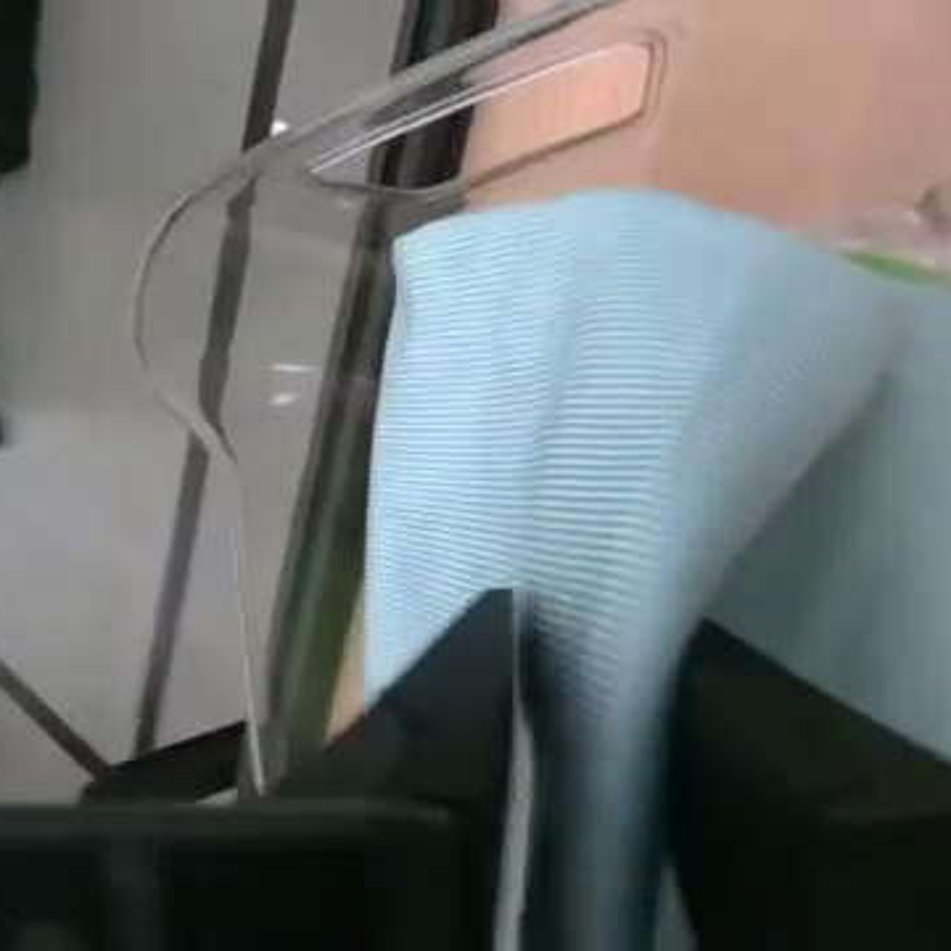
I need to know whether the light blue towel at (651, 453) is less than 0.049 meters from the hand's fingertips.
Yes

